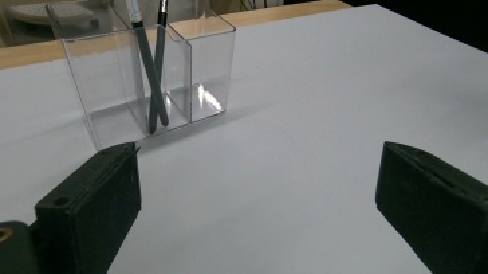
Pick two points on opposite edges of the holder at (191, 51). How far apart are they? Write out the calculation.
Real span ≈ 12.6 cm
Edge pixels: (74, 78), (235, 28)
Span in pixels = √((235 − 74)² + (78 − 28)²) = 169 px
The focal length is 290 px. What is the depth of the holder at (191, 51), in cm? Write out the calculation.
Distance from the camera = focal length × real span / span in pixels = 290 × 12.6 / 169 = 21.6 cm
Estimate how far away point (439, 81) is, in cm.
38.3
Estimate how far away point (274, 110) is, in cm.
30.5
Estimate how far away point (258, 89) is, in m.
0.33
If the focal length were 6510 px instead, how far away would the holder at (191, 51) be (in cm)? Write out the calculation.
Distance from the camera = focal length × real span / span in pixels = 6510 × 12.6 / 169 = 485.4 cm
